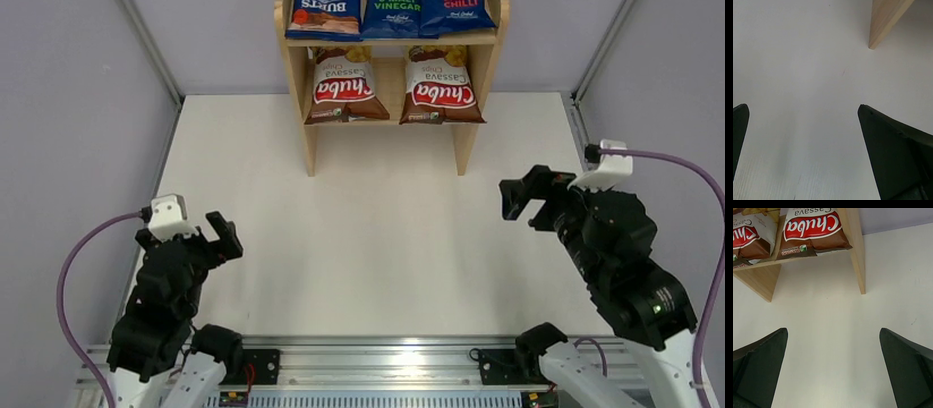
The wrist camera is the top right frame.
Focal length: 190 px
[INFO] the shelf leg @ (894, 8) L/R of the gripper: Right
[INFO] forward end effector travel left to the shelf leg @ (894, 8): 0.291 m
